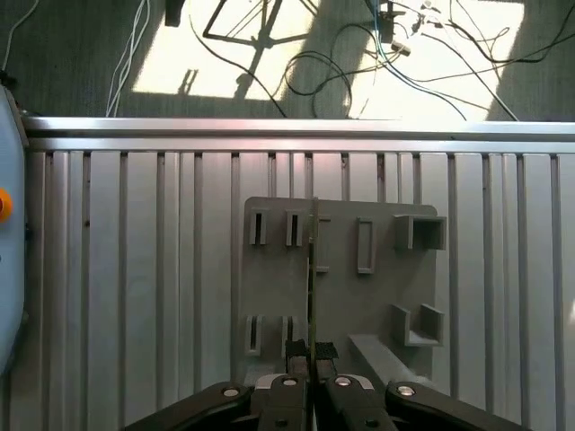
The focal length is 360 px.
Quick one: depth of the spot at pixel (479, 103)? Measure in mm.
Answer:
The depth is 1258 millimeters.
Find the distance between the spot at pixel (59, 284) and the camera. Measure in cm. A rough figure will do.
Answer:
About 37 centimeters.
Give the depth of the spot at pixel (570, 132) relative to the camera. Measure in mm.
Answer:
About 397 millimeters.
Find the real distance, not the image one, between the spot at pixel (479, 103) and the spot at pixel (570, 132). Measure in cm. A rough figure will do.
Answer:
Roughly 99 centimeters in a straight line.
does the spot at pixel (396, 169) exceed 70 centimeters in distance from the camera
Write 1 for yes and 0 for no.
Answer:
0
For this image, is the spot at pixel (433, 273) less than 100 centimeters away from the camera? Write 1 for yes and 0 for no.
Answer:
1
